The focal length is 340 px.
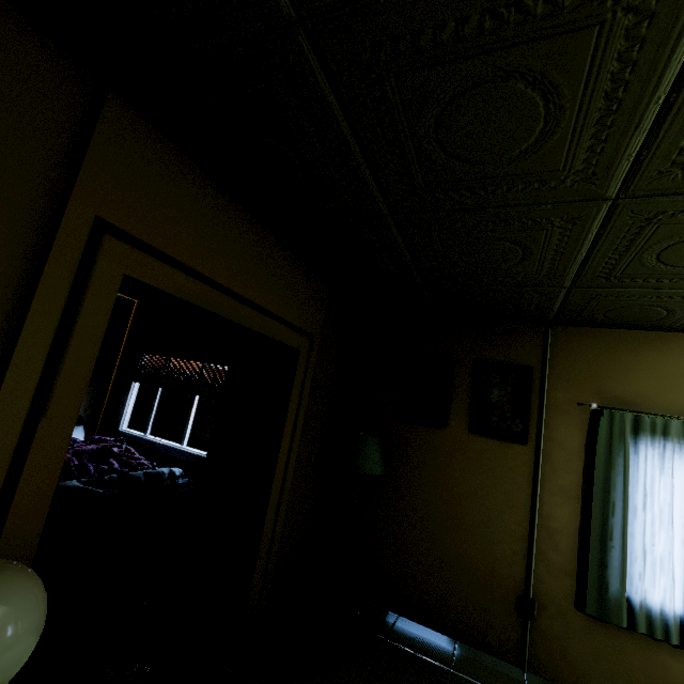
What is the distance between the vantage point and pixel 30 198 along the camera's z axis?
1186 millimetres

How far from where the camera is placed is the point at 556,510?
2820mm

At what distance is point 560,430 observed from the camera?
2.94 metres

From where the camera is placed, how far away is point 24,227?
1.18 metres

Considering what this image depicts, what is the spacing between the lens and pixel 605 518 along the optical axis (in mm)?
2643

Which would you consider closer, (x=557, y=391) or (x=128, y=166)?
(x=128, y=166)

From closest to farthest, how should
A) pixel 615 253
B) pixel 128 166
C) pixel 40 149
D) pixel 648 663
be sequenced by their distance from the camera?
pixel 40 149 < pixel 128 166 < pixel 615 253 < pixel 648 663

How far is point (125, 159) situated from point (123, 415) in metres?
4.78

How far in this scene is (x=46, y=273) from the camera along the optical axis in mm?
1212

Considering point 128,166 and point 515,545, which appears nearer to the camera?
point 128,166

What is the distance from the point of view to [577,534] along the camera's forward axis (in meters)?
2.73

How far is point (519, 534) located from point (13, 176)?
3.80 meters

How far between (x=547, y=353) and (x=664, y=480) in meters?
1.21

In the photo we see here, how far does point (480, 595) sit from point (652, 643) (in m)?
1.13

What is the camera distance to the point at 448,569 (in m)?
3.02

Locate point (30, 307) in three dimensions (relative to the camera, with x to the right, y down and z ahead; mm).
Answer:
(-1075, -120, 1180)

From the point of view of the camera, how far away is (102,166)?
134cm

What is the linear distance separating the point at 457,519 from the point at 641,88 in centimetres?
314

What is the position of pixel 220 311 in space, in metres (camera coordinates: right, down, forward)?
(-0.70, -0.18, 1.97)

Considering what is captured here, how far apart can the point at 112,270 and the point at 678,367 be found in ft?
12.8

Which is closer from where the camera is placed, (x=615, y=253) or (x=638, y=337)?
(x=615, y=253)

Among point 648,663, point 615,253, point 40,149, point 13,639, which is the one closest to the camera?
point 13,639

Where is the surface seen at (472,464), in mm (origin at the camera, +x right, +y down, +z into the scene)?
(1202, 1124, 3141)
